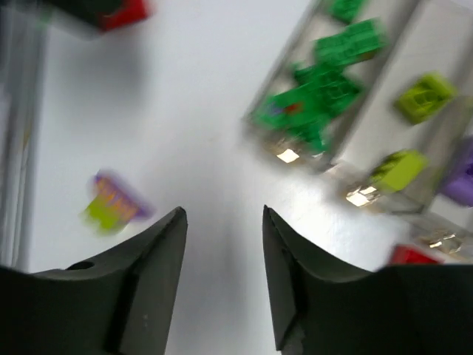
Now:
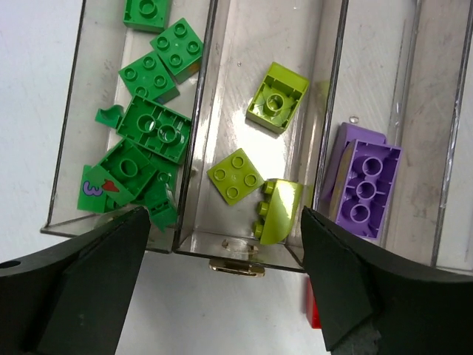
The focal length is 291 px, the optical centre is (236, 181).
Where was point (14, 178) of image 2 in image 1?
[205, 88]
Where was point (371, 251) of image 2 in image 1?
on the gripper
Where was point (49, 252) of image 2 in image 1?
on the gripper
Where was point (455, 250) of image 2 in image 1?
out of view
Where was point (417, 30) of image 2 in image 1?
out of view
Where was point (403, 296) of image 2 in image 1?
on the gripper
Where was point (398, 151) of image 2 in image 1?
out of view
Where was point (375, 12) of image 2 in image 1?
out of view
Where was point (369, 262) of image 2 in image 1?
on the gripper
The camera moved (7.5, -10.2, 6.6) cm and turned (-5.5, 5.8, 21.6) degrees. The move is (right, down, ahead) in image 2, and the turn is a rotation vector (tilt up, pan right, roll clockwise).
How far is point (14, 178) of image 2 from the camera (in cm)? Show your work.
Match in image 1: (205, 88)
Lens distortion: small
Without the rotation = (205, 88) rotated by (5.5, -5.8, -21.6) degrees = (134, 79)
Disparity in x = 134 - 14 = 120 px
Pixels from centre = 134 - 236 = -102 px
Depth = (focal length * move right - pixels from centre * move ahead) / disparity = (291 * 7.5 - (-102) * 6.6) / 120 = (2182.5 - (-673.2)) / 120 = 2855.7 / 120 = 23.8 cm
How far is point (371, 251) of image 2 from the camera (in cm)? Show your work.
Match in image 1: it moves with the camera, so can't triangulate
Estimated depth ≈ 9.0 cm
